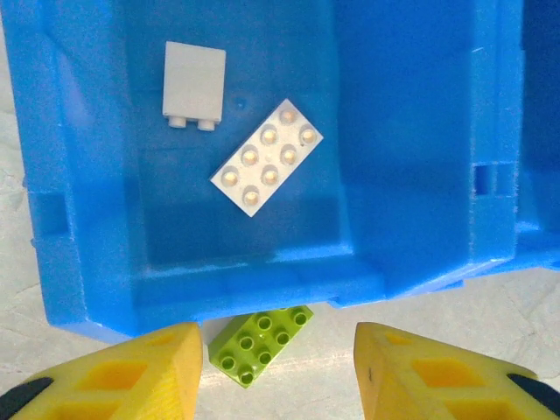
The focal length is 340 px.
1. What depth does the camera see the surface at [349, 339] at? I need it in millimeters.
248
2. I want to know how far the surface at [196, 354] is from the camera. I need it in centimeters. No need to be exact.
9
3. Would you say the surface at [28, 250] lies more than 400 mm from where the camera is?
No
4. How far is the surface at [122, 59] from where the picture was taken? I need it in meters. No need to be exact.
0.18
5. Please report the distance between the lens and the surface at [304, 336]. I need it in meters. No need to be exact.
0.24
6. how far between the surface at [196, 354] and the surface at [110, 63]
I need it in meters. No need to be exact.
0.14
